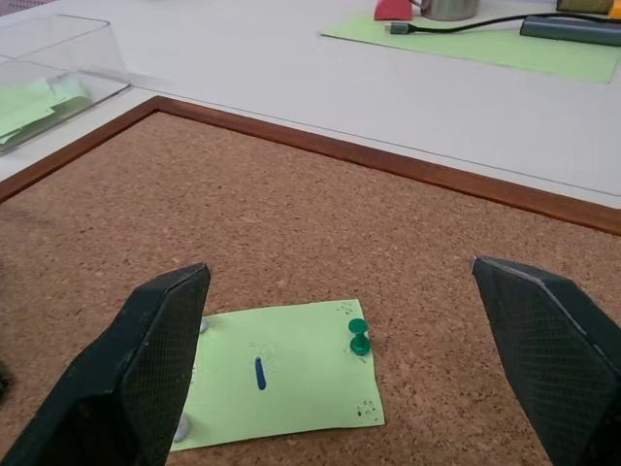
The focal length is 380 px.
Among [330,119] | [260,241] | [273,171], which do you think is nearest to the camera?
[260,241]

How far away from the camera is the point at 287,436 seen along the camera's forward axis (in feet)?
0.403

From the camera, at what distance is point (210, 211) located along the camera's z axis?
0.675ft

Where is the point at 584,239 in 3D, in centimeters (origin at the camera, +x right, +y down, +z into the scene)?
(13.0, 0.3, 17.6)

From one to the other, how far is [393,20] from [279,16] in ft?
0.482

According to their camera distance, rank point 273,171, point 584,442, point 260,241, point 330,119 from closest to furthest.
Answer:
point 584,442 < point 260,241 < point 273,171 < point 330,119

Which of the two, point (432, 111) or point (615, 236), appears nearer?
point (615, 236)

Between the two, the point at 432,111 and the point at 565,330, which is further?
the point at 432,111

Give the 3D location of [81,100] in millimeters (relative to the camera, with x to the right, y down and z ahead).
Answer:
(-196, -116, 332)

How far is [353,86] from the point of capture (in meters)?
0.329

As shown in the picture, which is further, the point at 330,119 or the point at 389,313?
the point at 330,119

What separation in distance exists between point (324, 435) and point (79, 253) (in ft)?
0.481

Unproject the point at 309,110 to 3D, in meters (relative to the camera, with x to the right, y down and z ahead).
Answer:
(0.003, -0.096, 0.300)

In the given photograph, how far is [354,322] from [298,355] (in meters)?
0.024

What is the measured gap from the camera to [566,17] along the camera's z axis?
0.406 meters

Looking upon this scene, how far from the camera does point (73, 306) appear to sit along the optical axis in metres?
0.165

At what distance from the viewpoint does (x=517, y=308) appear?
81 millimetres

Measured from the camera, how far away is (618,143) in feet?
0.809

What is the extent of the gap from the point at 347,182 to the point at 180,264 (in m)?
0.101

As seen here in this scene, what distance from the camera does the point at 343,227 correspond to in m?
0.191

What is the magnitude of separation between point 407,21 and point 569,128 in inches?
10.60

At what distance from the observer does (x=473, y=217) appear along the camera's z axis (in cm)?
19.0

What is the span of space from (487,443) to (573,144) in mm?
216
